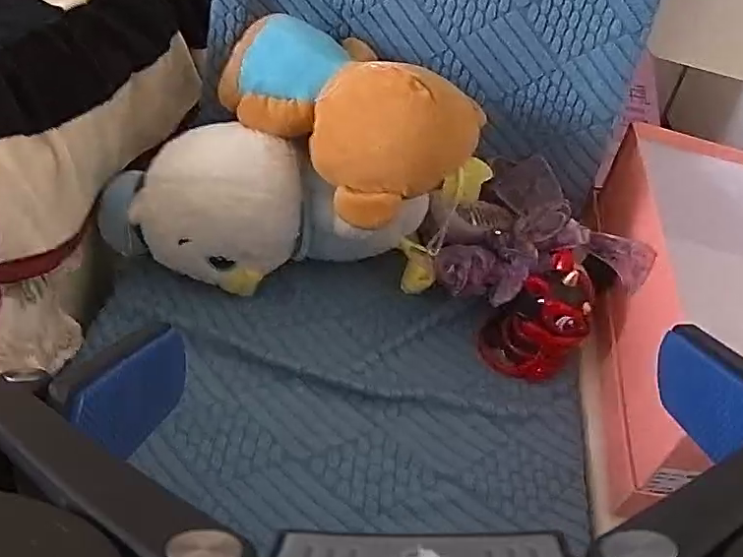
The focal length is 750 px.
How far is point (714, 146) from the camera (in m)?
0.680
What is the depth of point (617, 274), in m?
0.589
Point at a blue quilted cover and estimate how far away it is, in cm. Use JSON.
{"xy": [339, 400], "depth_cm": 50.0}
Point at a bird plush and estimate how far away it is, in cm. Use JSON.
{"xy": [229, 200], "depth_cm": 49.3}
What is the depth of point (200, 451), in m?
0.440
